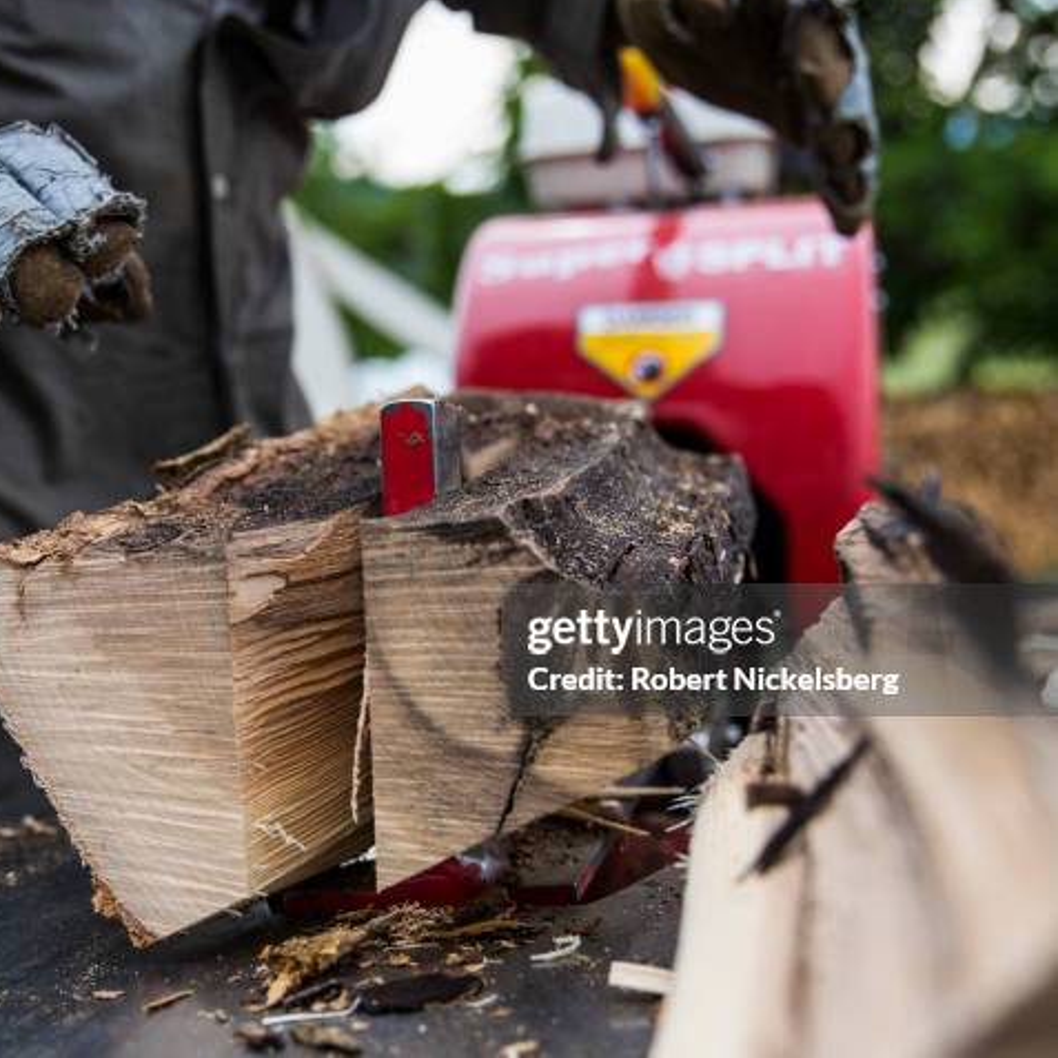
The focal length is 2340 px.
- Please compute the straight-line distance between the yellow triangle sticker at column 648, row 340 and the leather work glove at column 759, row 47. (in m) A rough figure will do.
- 0.2 m
